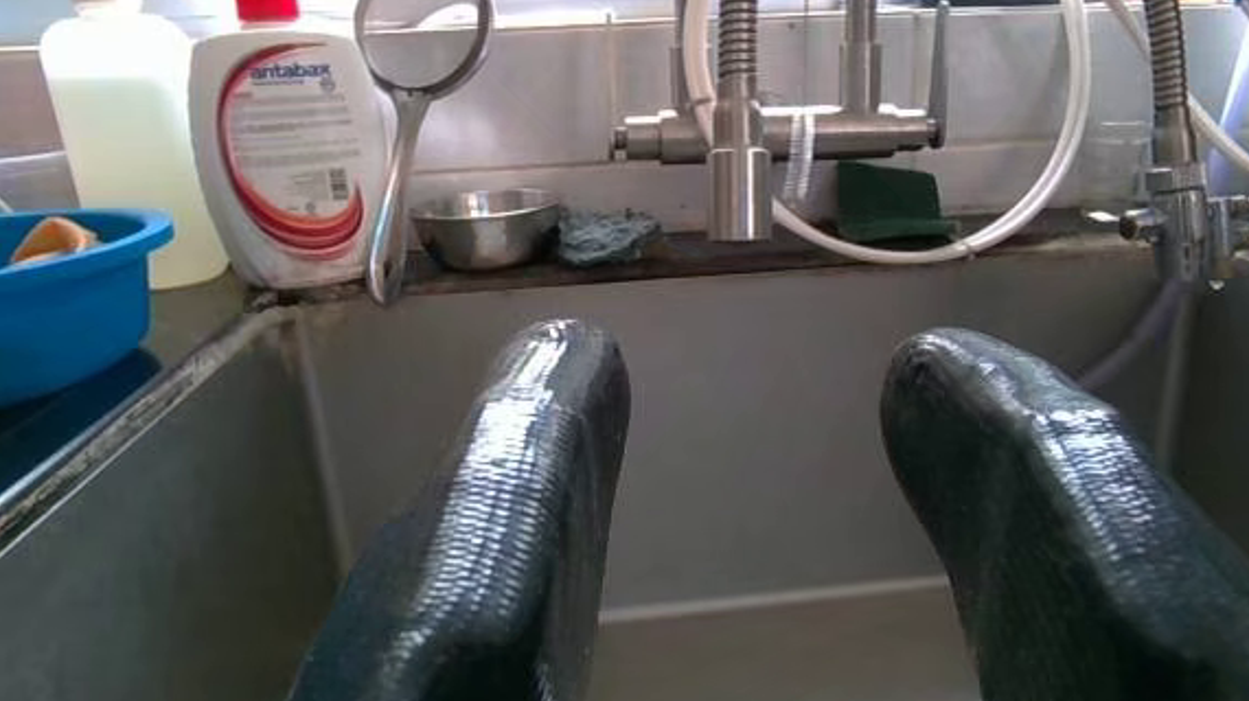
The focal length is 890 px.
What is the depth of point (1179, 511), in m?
0.062
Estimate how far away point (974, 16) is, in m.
0.516
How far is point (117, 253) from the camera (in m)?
0.333
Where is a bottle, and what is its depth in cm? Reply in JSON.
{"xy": [112, 60], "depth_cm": 43.7}
